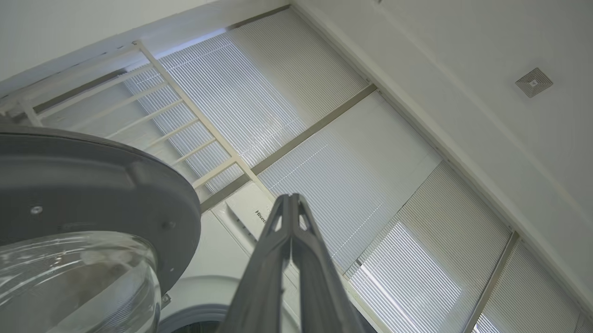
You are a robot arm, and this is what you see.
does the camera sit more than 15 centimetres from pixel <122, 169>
Yes
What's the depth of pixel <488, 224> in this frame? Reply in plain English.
It's about 155 centimetres away.
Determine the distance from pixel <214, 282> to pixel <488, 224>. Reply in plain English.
It comes to 187 centimetres.
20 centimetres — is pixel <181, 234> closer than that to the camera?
No
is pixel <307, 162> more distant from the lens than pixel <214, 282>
Yes
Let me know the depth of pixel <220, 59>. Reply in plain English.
The camera is 152 centimetres from pixel <220, 59>.
